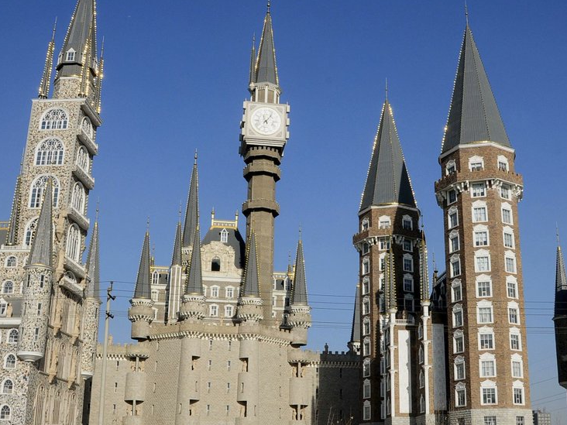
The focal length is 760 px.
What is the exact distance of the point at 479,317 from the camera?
2901 inches

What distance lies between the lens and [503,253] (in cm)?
7445

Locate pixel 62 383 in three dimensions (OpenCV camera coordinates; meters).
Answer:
(-23.28, 18.09, 80.65)

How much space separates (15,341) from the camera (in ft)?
249

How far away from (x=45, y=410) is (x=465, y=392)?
41.8 meters

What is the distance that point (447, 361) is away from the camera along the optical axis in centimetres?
7794

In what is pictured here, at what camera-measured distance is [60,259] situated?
80.5 metres

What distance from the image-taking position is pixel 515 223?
76469 mm

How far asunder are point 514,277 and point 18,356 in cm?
4889

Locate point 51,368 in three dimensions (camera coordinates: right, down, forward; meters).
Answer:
(-23.45, 15.80, 77.54)

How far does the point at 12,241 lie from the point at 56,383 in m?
15.4

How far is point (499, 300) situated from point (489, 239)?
246 inches

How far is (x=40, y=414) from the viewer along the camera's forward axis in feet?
247

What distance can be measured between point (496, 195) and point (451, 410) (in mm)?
22115

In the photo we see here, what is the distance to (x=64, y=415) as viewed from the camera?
264 feet

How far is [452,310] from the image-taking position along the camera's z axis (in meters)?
76.7

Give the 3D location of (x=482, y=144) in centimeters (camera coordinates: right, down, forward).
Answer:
(2070, -707, 7780)

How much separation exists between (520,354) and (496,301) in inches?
218
